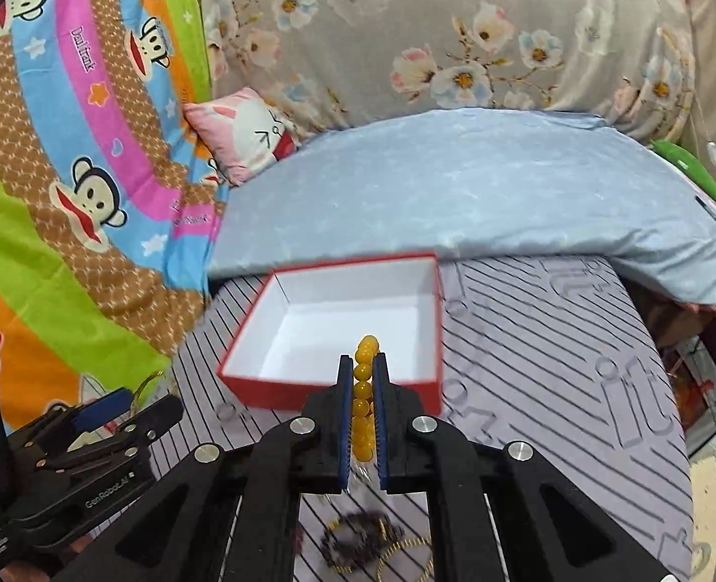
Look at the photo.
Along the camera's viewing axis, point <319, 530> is 214 mm out.
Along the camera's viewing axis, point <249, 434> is 307 mm out.
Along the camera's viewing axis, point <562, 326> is 305 mm out.
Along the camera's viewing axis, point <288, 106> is 1038 mm out.
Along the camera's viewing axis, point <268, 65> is 902 mm out.
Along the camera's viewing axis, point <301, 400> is 292 mm out.
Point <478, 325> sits 346 mm from the camera.
